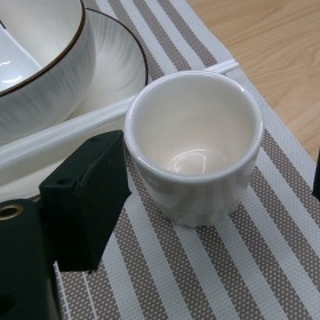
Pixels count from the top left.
the brown-rimmed bowl at pixel (x=21, y=85) z-depth - 15.0 cm
distance camera to the plate at pixel (x=122, y=63) - 23.5 cm
3D distance between the plate at pixel (x=122, y=63) and the brown-rimmed bowl at pixel (x=21, y=85) - 10.1 cm
the striped placemat at pixel (x=293, y=266) z distance from camera - 15.6 cm
